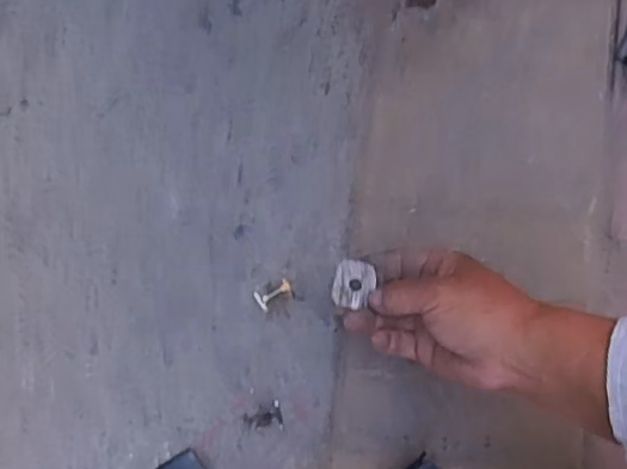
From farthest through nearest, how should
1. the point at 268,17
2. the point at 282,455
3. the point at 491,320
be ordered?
the point at 268,17 → the point at 282,455 → the point at 491,320

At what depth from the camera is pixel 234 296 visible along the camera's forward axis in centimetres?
56.3

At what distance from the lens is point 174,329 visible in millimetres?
566

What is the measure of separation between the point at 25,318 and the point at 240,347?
18.6 centimetres

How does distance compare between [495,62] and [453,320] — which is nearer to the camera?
[453,320]

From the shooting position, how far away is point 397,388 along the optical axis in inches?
21.46

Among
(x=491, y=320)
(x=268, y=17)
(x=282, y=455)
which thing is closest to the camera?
(x=491, y=320)

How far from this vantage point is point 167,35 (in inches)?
23.83

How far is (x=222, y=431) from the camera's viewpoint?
1.790 ft

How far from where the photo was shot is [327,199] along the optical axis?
1.873ft

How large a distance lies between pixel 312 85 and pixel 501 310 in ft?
0.902

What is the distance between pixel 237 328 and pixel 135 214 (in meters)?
0.131

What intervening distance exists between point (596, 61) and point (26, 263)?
515mm

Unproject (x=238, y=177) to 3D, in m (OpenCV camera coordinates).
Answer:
(-0.063, -0.048, 0.581)

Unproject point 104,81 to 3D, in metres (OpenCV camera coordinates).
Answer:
(-0.179, -0.131, 0.607)

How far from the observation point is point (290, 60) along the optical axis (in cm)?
58.8

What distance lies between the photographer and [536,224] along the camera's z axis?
0.560 meters

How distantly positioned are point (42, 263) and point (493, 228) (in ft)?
1.255

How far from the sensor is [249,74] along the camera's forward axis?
0.591m

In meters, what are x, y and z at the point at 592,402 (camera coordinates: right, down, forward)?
(0.153, 0.092, 0.356)

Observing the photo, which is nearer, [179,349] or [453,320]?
[453,320]

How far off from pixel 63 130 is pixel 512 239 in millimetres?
396
